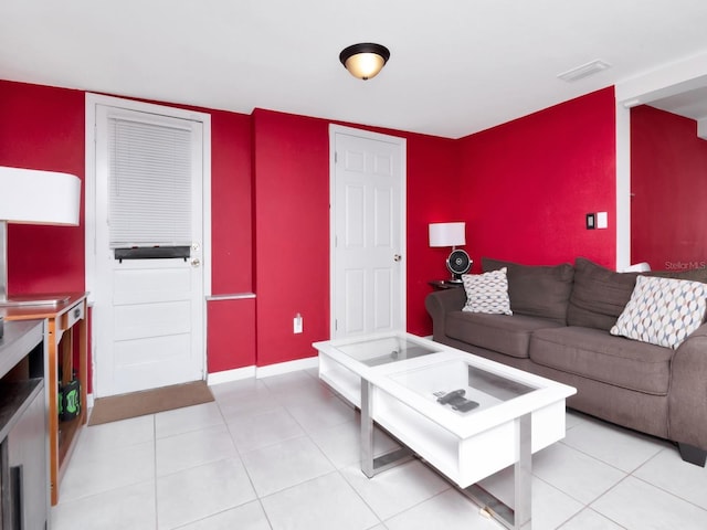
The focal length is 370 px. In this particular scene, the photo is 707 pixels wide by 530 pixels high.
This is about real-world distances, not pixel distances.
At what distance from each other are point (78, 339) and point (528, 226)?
13.0ft

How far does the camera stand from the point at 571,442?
6.78ft

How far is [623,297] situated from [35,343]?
3260 mm

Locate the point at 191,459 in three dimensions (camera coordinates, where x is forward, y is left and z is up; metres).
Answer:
(1.98, 0.87, -1.05)

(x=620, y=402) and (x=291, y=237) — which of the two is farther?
(x=291, y=237)

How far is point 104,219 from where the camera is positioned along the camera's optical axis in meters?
2.82

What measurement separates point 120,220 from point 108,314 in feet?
2.42

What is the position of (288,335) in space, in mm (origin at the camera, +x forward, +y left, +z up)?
(3383, 598, -649)

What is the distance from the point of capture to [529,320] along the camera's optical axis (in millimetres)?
2934

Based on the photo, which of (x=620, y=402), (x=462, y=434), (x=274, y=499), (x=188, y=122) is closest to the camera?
(x=462, y=434)

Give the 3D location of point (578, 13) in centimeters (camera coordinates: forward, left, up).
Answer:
(197, -121, 135)

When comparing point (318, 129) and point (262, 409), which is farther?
point (318, 129)

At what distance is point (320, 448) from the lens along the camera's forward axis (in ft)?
6.75

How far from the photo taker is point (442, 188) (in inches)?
169

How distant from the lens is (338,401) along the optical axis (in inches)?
106

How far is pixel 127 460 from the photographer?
197 cm

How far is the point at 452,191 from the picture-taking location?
4375 millimetres

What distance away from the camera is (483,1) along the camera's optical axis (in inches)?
72.9

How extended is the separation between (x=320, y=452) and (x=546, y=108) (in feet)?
11.2

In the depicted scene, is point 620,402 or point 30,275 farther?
point 30,275

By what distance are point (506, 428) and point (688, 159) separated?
414cm

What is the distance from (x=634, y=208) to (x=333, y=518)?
335 centimetres

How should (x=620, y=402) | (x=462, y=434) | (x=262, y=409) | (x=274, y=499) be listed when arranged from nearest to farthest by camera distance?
(x=462, y=434), (x=274, y=499), (x=620, y=402), (x=262, y=409)
